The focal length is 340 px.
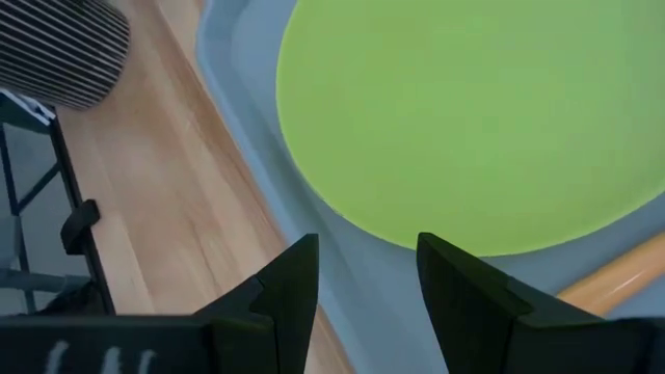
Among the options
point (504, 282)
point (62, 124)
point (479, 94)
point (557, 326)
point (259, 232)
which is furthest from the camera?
point (62, 124)

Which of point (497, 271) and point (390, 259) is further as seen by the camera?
point (390, 259)

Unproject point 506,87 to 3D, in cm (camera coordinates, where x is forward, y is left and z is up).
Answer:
(19.2, -9.9, 5.8)

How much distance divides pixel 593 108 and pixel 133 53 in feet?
1.333

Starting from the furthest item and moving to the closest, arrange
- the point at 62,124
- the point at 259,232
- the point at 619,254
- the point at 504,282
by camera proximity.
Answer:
1. the point at 62,124
2. the point at 259,232
3. the point at 619,254
4. the point at 504,282

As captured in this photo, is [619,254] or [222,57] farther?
[222,57]

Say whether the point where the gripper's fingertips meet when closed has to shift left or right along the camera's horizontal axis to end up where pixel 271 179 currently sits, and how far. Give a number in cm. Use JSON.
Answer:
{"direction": "left", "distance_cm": 5.3}

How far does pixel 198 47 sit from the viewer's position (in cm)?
28.1

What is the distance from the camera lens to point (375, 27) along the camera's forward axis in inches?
9.01

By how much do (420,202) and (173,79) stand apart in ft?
0.870

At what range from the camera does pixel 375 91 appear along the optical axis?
0.223 metres

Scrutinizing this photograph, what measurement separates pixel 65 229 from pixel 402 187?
1.153 ft

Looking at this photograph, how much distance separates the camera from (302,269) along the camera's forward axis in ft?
0.263

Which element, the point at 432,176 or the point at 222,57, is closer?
the point at 432,176

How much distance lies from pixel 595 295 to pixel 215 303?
0.175 meters

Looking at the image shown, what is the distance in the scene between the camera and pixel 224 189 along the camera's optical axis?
272 millimetres

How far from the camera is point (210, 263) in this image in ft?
0.874

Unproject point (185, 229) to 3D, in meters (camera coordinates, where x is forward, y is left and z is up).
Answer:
(0.284, 0.125, -0.034)

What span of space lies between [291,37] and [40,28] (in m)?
0.234

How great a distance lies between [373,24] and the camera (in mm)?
229

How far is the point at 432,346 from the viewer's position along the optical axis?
0.189 metres

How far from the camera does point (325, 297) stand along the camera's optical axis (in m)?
0.199

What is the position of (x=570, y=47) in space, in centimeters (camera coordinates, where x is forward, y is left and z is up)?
(18.2, -12.9, 7.7)

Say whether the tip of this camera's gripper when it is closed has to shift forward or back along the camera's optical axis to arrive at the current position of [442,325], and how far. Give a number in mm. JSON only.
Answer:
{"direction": "back", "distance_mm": 23}

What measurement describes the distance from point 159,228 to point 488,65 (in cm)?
28.6

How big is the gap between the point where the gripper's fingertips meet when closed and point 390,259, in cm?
10.4

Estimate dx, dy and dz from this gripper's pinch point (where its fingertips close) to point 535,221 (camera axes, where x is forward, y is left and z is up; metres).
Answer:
(0.056, -0.089, 0.002)
